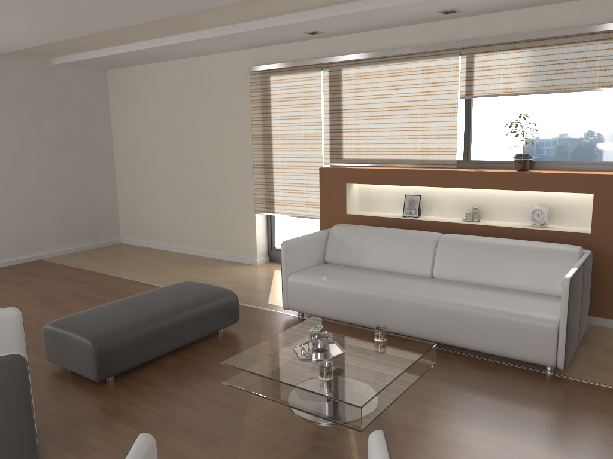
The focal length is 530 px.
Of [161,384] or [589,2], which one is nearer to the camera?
[161,384]

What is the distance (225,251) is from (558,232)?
392 centimetres

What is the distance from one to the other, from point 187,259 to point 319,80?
2.87 meters

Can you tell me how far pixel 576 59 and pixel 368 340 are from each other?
2.77m

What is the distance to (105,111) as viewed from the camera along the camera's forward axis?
7.59 meters

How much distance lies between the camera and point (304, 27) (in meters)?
4.86

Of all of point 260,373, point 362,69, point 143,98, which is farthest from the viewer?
point 143,98

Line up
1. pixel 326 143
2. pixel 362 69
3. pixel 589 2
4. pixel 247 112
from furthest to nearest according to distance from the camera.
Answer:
1. pixel 247 112
2. pixel 326 143
3. pixel 362 69
4. pixel 589 2

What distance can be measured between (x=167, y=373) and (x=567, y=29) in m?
3.90

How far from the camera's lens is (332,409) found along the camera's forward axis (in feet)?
8.38

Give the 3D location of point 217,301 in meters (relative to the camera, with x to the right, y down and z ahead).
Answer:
(-0.68, 0.55, 4.07)

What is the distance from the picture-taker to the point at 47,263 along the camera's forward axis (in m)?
6.76

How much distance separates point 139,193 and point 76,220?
918 millimetres

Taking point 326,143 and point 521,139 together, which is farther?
point 326,143

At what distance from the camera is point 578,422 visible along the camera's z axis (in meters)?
2.84

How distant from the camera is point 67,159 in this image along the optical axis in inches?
283

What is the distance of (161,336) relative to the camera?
11.9 feet

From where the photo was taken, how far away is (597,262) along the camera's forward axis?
4172 millimetres

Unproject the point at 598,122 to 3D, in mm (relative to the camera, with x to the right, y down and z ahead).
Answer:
(2375, -875, 4321)

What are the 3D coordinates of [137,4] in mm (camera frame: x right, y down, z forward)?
(-1238, -1649, 3885)

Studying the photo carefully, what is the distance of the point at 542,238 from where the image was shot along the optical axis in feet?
14.4

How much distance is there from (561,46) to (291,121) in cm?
271
